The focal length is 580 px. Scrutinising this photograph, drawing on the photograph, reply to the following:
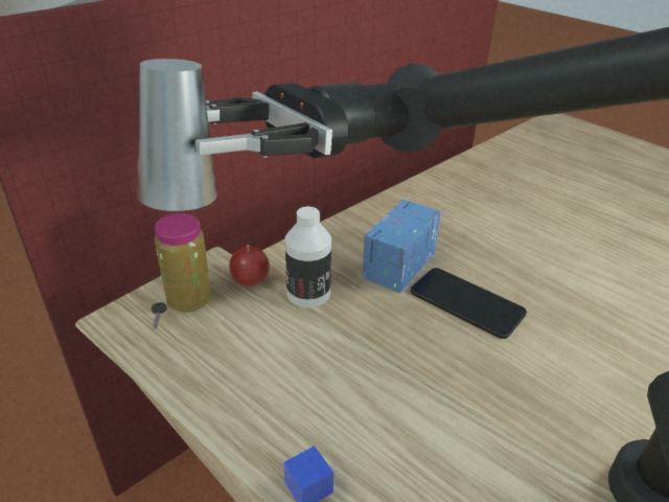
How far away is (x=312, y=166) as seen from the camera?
49.24 inches

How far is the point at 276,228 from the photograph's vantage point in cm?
126.0

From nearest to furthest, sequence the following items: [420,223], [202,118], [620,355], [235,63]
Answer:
[202,118], [620,355], [420,223], [235,63]

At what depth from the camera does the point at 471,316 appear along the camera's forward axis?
2.668 feet

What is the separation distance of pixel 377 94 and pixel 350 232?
0.446 m

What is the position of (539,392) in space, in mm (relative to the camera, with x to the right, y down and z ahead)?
(253, 175, 715)

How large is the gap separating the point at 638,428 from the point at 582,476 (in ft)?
0.353

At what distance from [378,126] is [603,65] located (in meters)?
0.203

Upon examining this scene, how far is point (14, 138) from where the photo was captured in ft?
2.640

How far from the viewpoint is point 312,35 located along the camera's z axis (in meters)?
1.089

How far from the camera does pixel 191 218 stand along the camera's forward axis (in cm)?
77.6

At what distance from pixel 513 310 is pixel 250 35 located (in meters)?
0.628

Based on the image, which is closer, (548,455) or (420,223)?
(548,455)

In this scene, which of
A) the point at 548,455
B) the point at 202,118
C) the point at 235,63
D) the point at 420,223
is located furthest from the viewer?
the point at 235,63

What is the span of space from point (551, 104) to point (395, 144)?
164 millimetres

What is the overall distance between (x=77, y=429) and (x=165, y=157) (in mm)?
1211

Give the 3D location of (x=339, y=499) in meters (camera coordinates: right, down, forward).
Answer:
(0.005, 0.255, 0.596)

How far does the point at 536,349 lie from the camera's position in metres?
0.775

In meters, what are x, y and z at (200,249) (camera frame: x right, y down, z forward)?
(-0.179, -0.002, 0.772)

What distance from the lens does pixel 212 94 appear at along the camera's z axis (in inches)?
39.22

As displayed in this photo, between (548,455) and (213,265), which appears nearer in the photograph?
(548,455)

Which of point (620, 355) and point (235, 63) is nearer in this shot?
point (620, 355)

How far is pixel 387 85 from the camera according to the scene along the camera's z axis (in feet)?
1.899
